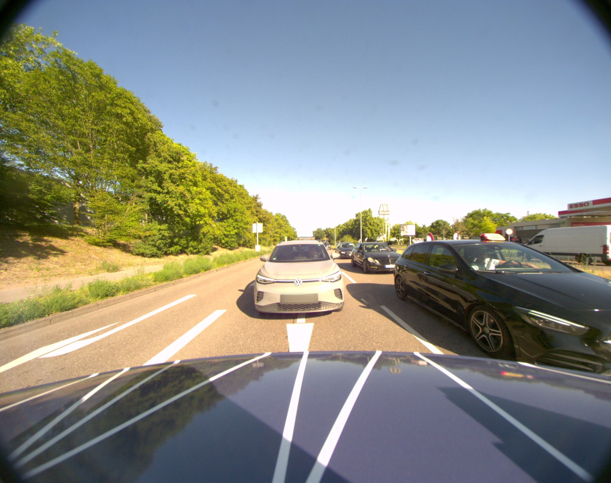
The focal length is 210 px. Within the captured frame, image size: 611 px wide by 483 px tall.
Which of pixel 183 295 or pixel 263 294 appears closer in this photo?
pixel 263 294

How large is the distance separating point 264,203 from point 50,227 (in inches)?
1468

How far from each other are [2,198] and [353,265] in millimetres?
17480

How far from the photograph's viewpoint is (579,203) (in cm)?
2749

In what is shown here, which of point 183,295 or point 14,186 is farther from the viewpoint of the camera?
point 14,186

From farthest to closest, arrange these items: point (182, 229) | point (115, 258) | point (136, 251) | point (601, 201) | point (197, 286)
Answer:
point (601, 201) → point (182, 229) → point (136, 251) → point (115, 258) → point (197, 286)

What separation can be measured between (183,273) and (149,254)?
6498 millimetres

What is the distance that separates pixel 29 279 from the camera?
800cm

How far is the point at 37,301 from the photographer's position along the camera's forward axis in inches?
224

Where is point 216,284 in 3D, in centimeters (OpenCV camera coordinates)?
(-388, 175, 921)

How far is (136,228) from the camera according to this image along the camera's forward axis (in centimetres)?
1399

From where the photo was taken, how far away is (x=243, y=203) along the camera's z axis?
103 feet

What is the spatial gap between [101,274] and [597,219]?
202 feet

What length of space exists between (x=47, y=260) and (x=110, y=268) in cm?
215

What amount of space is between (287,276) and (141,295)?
19.0ft

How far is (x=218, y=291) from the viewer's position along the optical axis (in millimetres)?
7969

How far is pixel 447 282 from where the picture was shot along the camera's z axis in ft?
11.1

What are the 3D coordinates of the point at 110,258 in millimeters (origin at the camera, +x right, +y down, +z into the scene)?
(-11454, 843, 12547)

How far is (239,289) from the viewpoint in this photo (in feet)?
26.8

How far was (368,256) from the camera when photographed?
10284mm

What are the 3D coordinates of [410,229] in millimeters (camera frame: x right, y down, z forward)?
(25734, -3591, 52898)

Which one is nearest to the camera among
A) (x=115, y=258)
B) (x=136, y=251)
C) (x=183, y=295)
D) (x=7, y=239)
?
(x=183, y=295)

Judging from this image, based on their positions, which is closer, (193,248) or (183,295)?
(183,295)
